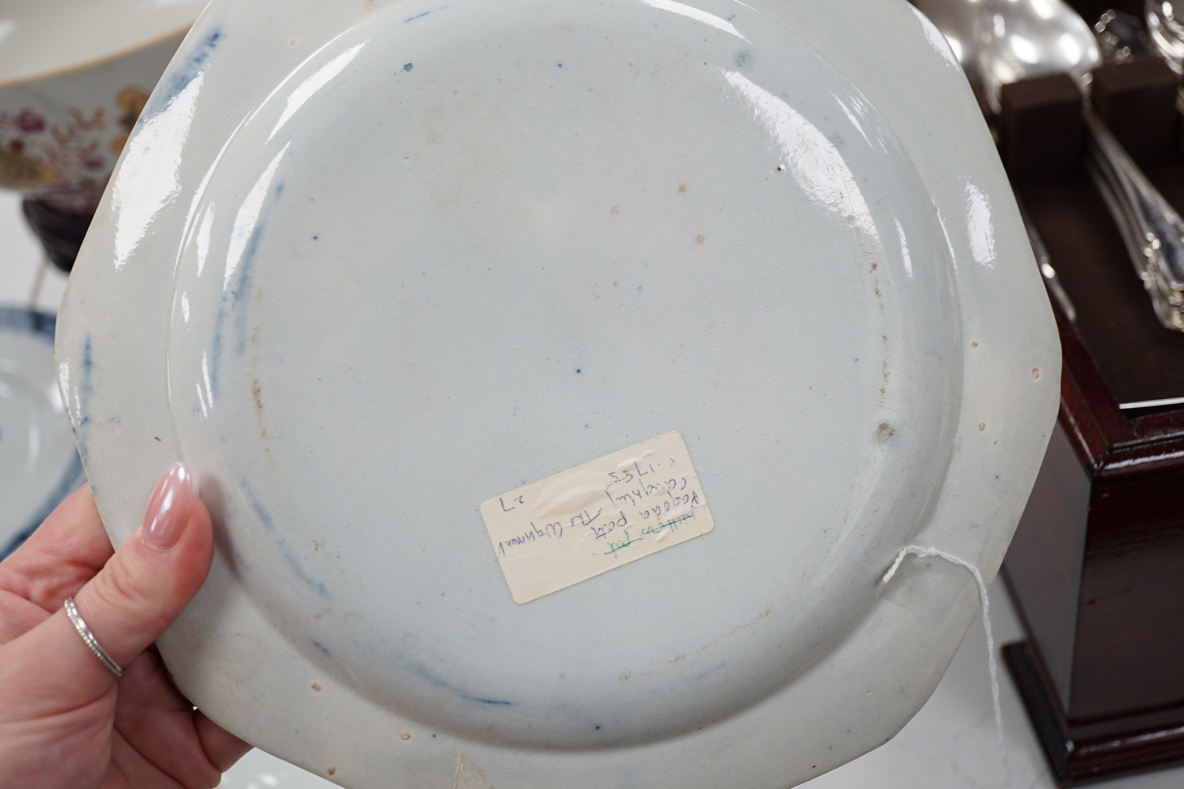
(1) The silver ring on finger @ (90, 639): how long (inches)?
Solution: 0.8 inches
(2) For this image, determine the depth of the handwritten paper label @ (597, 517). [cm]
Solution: 30.0 centimeters
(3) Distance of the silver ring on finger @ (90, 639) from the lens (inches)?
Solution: 12.0 inches
